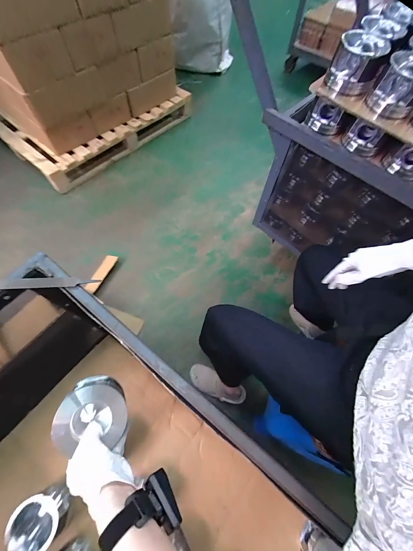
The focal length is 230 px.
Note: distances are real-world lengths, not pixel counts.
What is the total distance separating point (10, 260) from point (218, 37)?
7.776 feet

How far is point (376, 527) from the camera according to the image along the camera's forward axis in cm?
17.8

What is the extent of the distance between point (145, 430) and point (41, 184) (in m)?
1.506

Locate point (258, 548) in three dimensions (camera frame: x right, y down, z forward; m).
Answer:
(0.139, 0.727, 0.619)

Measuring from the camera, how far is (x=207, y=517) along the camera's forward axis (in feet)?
2.105

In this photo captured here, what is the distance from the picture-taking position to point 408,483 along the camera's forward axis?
0.562ft

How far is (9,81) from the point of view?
3.728 ft

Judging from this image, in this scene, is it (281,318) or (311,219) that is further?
(281,318)

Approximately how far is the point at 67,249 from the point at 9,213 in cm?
35.5

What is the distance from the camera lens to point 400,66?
0.527 m

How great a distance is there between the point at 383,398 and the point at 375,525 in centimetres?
11.4

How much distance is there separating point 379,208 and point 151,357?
2.683 feet

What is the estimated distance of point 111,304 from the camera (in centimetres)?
111.0

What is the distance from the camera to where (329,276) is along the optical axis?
0.525m

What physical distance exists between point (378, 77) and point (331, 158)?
181 mm

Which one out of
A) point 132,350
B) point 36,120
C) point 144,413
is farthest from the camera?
point 36,120

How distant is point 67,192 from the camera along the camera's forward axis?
1.495 m

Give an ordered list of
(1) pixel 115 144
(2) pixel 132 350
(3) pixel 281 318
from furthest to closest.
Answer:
(1) pixel 115 144, (3) pixel 281 318, (2) pixel 132 350

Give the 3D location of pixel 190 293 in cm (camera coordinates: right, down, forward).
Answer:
(-8.3, 9.3, 117.5)

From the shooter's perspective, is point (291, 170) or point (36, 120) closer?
point (291, 170)

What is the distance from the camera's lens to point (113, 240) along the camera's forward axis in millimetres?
1409

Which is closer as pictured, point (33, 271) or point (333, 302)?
point (33, 271)

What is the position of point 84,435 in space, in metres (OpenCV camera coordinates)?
(-0.205, 0.268, 0.388)
